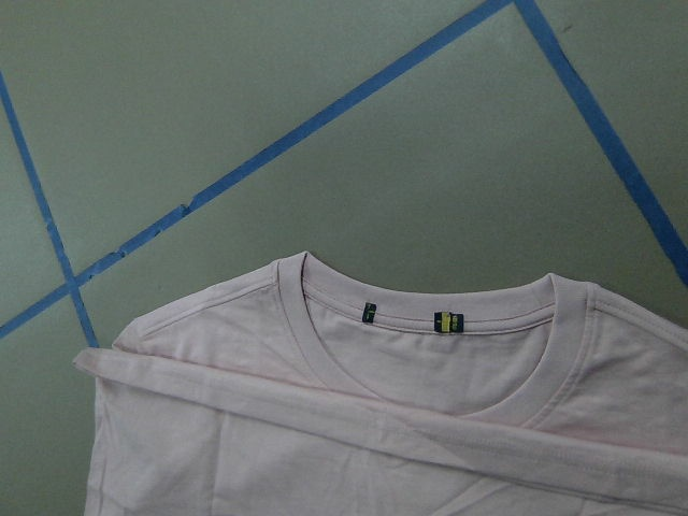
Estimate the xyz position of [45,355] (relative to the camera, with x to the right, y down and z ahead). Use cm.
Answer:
(-24.9, 8.2, 41.3)

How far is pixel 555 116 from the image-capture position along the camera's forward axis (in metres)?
0.281

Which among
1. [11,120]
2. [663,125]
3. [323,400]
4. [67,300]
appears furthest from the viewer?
[11,120]

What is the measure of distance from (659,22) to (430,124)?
0.429 feet

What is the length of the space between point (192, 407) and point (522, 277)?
0.243m

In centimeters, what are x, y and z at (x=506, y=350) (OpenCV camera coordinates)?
(9.2, 5.4, 28.4)

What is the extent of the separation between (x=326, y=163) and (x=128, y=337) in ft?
0.668

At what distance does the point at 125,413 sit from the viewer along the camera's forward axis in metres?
0.379

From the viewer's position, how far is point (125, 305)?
38.5cm

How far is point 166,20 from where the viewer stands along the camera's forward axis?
384mm

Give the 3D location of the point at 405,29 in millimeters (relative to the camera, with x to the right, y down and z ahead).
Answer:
(38, -144, 315)

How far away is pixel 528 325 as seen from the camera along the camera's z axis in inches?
11.03

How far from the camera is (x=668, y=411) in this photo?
0.838 feet

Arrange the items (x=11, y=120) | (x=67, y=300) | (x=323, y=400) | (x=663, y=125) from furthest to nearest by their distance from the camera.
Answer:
(x=11, y=120)
(x=67, y=300)
(x=323, y=400)
(x=663, y=125)

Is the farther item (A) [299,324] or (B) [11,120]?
(B) [11,120]

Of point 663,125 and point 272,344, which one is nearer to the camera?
point 663,125

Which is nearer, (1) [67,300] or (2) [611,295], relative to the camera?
(2) [611,295]

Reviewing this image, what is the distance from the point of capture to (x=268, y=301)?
13.39 inches

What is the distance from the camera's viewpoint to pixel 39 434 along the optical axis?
1.349 ft

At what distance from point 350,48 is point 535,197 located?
154mm

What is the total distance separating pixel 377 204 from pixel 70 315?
0.273 m

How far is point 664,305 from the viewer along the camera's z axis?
0.258 metres

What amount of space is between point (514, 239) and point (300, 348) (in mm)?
153
